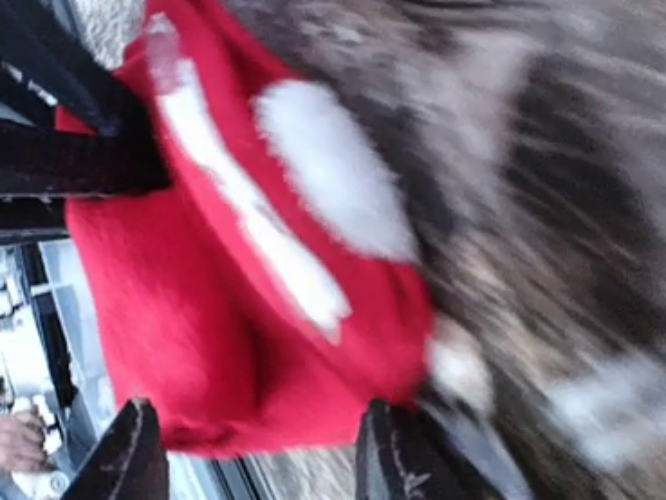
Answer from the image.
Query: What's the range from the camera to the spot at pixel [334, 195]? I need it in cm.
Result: 8.1 cm
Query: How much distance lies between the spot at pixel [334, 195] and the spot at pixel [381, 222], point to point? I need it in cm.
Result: 0.7 cm
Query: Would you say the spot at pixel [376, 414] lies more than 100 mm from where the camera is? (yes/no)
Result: no
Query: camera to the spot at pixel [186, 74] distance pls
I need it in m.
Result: 0.093 m
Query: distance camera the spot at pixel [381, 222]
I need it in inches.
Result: 3.1 in
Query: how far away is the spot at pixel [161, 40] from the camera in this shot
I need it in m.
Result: 0.098 m
